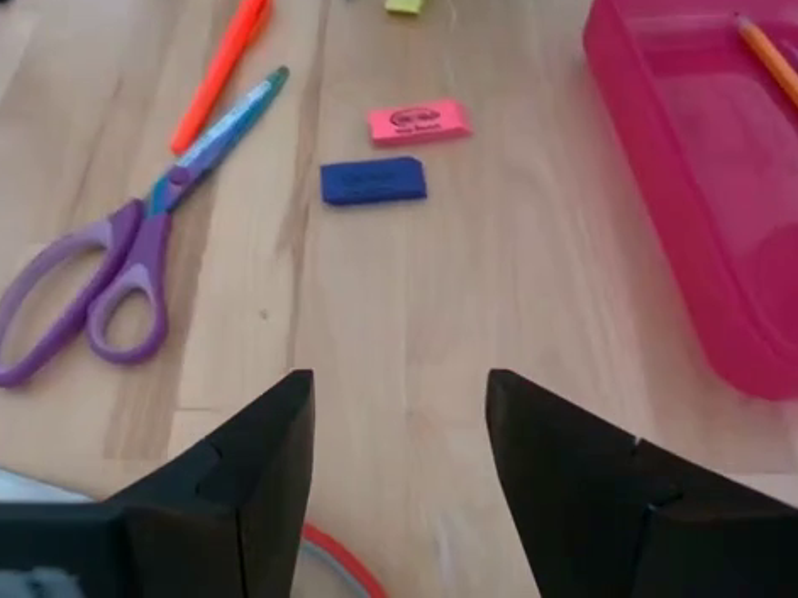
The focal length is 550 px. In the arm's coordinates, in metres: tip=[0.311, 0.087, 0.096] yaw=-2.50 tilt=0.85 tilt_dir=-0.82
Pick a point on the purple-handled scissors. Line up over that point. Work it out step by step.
Purple-handled scissors: at (92, 283)
Going straight down, the gripper lands at: (409, 482)
Gap right in the image ≈ -0.136 m
Gap up in the image ≈ 0.084 m
Image right, in the arm's axes = (cos(yaw), sin(yaw)) = (cos(-2.50), sin(-2.50)) = (-0.801, -0.598)
Image up, in the arm's axes = (-sin(yaw), cos(yaw)) = (0.598, -0.801)
Move = gap right * image right + gap up * image up = -0.136 * (-0.801, -0.598) + 0.084 * (0.598, -0.801) = (0.159, 0.014) m
Target = tip + move = (0.311, 0.087) + (0.159, 0.014) = (0.470, 0.101) m
Distance to move = sqrt(0.159^2 + 0.014^2) = 0.160 m
Already lined up (within 0.02 m)? 0.160 >= 0.02, so no
